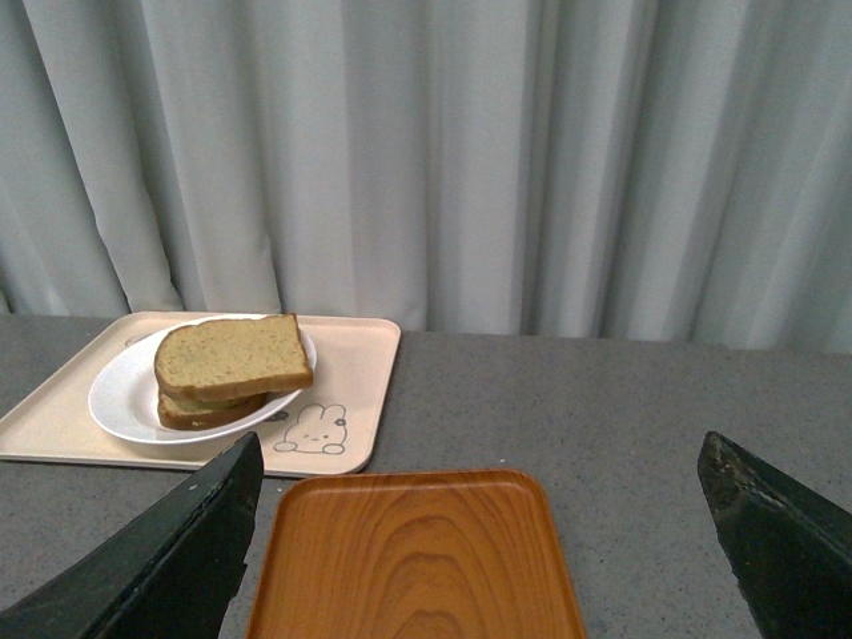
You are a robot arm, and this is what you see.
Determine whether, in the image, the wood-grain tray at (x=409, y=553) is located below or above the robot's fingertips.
below
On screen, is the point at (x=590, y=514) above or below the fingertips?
below
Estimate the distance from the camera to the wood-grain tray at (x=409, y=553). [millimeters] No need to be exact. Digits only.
401
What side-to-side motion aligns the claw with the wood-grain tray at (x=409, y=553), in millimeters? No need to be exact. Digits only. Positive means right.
-22
